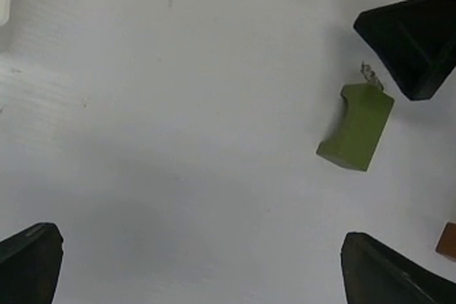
Were the olive green block near (353,146) dragged directly away from the gripper, would it drift right or left in this view?

right

To protect a centred gripper from the olive green block near (353,146), on which side should a bumper pad go, left or right?

right

